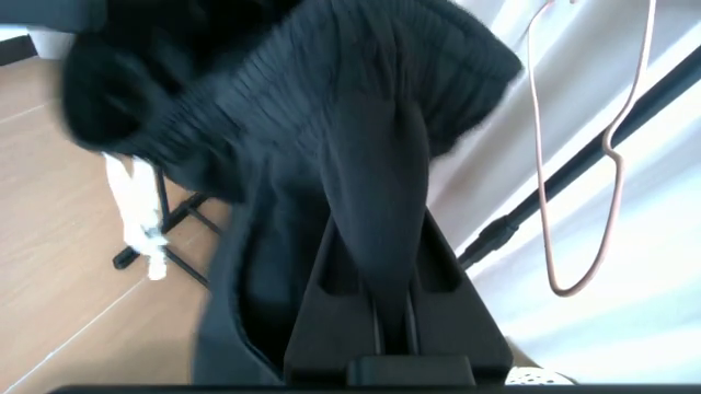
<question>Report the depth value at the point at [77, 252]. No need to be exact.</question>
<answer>about 110 centimeters</answer>
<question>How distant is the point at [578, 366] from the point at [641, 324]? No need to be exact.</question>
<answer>about 26 centimeters</answer>
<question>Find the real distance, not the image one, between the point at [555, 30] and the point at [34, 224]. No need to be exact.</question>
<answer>about 146 centimeters</answer>
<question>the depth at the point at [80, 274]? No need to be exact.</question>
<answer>about 107 centimeters</answer>
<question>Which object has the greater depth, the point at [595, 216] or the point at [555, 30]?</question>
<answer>the point at [595, 216]</answer>
